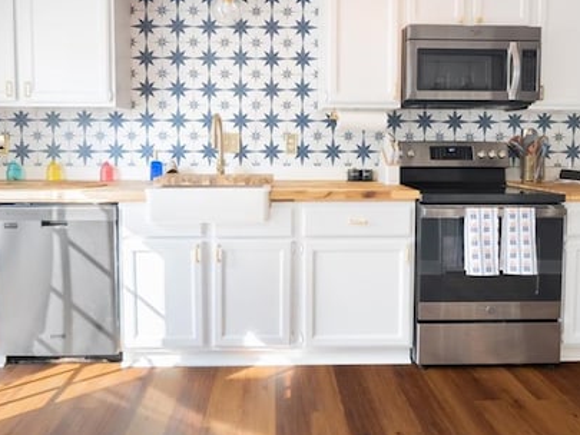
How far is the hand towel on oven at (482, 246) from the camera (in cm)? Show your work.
Opposite edges: (480, 206), (481, 276)
Actual size ≈ 35.1 cm
Size in the image = √((481 - 480)² + (276 - 206)²) = 70 px
Focal length ≈ 460 px
Depth = focal length · actual size / size in the image = 460 · 35.1 / 70 = 230.7 cm
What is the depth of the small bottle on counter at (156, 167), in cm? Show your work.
Opposite edges: (155, 150), (155, 179)
Actual size ≈ 18.2 cm
Size in the image = 179 - 150 = 29 px
Depth = focal length · actual size / size in the image = 460 · 18.2 / 29 = 288.7 cm
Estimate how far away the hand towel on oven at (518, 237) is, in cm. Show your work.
Opposite edges: (518, 206), (518, 275)
Actual size ≈ 34.6 cm
Size in the image = 275 - 206 = 69 px
Depth = focal length · actual size / size in the image = 460 · 34.6 / 69 = 230.7 cm
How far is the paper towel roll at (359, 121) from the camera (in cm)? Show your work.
Opposite edges: (336, 120), (387, 120)
Actual size ≈ 29.8 cm
Size in the image = 387 - 336 = 51 px
Depth = focal length · actual size / size in the image = 460 · 29.8 / 51 = 268.8 cm
